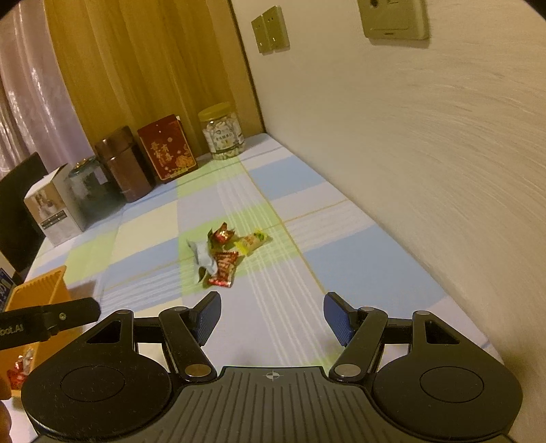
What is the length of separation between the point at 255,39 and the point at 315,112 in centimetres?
29.0

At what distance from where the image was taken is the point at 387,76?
203 mm

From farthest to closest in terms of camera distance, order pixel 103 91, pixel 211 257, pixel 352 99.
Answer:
pixel 103 91 → pixel 211 257 → pixel 352 99

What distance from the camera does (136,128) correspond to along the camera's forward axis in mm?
607

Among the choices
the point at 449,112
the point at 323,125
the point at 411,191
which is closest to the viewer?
the point at 449,112

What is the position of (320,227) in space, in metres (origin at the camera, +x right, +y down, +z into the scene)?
(0.073, -0.012, 0.375)

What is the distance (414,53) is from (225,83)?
0.601 meters

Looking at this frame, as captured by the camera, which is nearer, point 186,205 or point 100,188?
point 186,205

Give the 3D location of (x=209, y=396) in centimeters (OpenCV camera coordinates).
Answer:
(-1.4, 3.6, 4.8)

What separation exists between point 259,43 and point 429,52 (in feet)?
1.493

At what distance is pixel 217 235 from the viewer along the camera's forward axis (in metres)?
0.389

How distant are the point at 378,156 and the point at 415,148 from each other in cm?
7.2

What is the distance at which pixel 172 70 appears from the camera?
0.550 metres

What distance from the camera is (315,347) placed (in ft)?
0.795

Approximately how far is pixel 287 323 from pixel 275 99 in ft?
1.675

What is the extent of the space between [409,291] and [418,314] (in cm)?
20.7

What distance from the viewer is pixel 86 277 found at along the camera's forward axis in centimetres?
43.3

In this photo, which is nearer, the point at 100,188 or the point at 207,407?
the point at 207,407

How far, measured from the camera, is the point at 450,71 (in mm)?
130

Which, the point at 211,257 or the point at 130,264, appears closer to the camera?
the point at 211,257

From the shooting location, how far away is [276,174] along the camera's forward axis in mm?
527

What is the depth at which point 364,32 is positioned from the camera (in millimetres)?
187

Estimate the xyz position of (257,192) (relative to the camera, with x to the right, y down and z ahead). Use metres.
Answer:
(-0.028, -0.085, 0.493)
